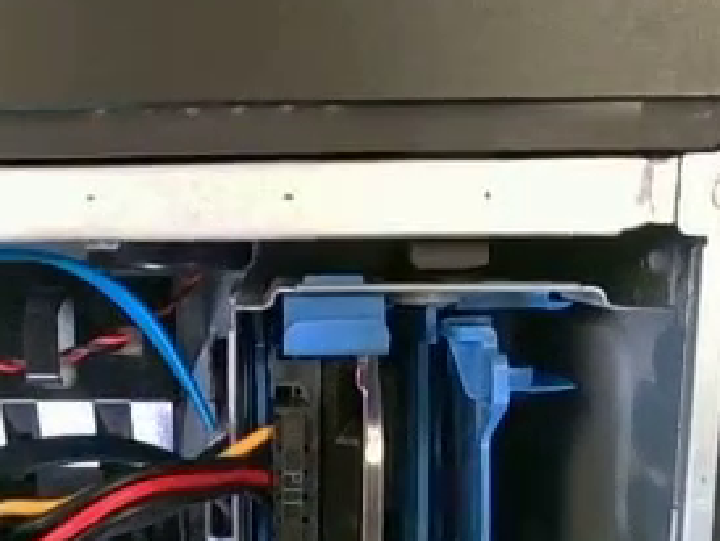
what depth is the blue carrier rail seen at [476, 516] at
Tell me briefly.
Maybe 19.5 centimeters.
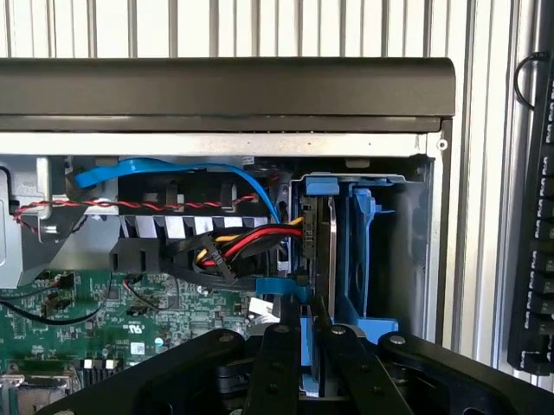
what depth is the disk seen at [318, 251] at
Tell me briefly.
Maybe 18.1 centimeters.
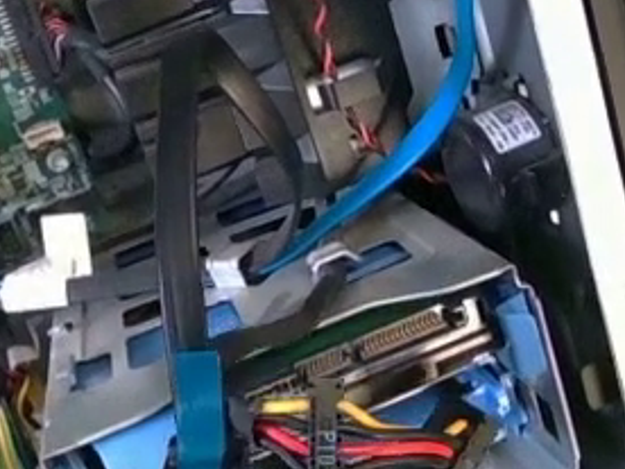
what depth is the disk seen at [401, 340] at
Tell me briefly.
Maybe 20.3 centimeters.
